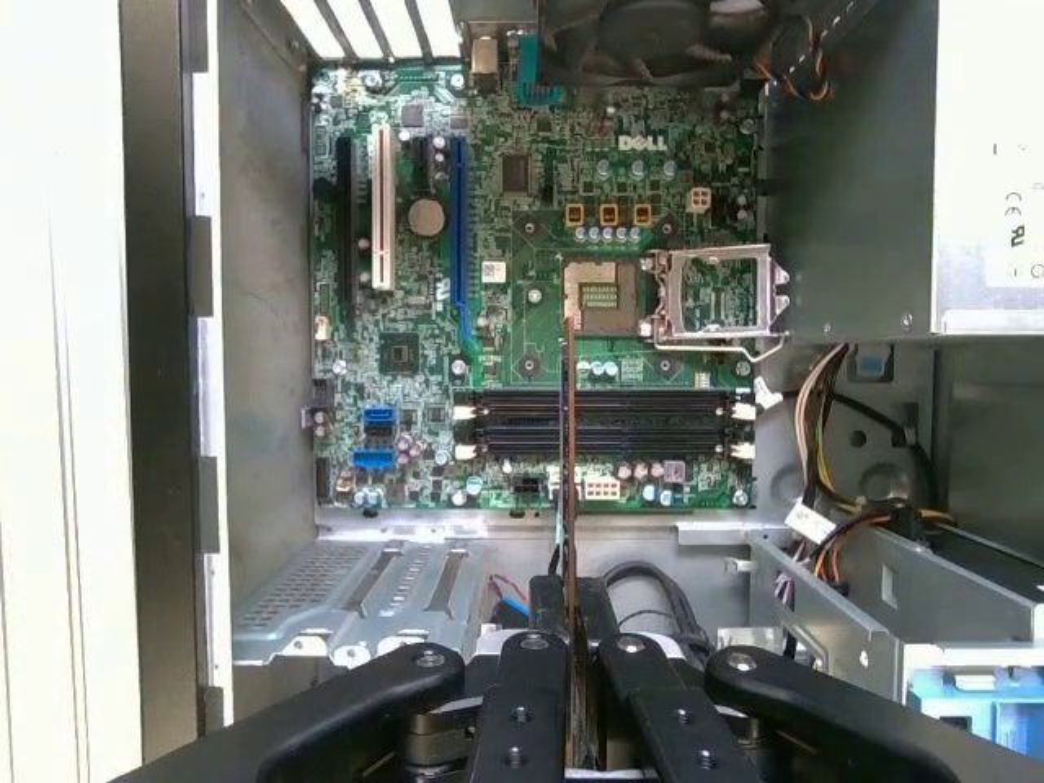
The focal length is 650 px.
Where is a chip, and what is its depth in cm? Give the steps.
Position in the image: (400, 346)
Edge pixels: (399, 333), (399, 374)
Apparent span = 374 − 333 = 41 px
Actual span ≈ 2.2 cm
Distance = focal length × actual span ÷ apparent span = 650 × 2.2 ÷ 41 = 34.9 cm
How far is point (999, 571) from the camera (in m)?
0.253
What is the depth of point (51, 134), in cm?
36.0
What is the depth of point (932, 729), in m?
0.086
